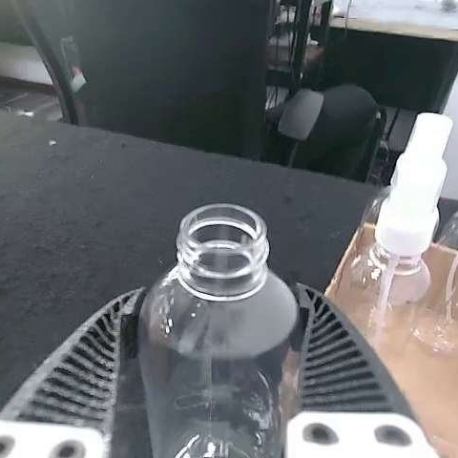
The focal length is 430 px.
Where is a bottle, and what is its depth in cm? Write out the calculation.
Pixel: (220, 319)
Endpoints: (139, 331), (301, 331)
Apparent size = 301 - 139 = 162 px
Real size ~ 4.2 cm
Depth = focal length * real size / apparent size = 430 * 4.2 / 162 = 11.1 cm
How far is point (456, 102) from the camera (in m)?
1.453
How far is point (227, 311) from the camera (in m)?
0.106
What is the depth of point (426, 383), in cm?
24.9
